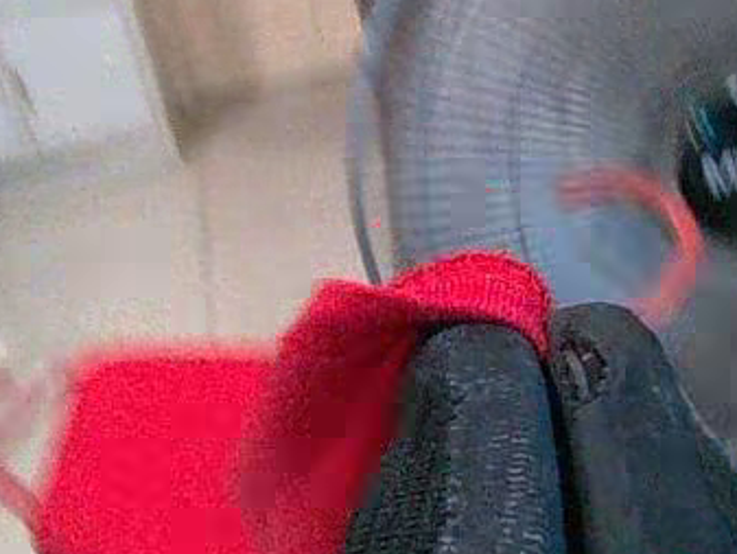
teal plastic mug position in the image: can't see any teal plastic mug
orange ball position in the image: no orange ball in view
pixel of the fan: (x=714, y=108)
